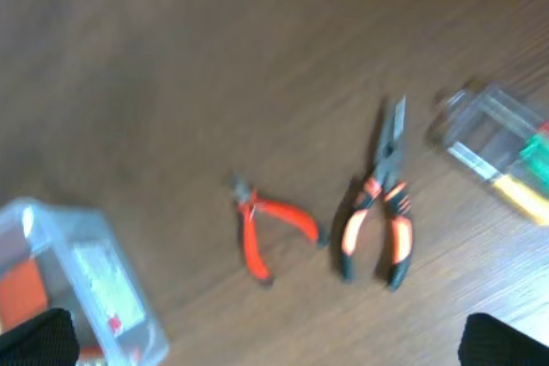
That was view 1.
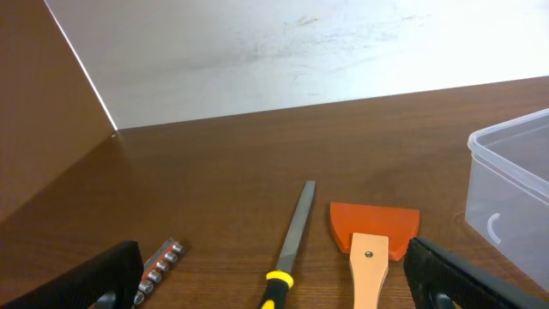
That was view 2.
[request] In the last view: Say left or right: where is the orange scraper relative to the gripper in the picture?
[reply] Right
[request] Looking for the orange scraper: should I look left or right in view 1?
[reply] Left
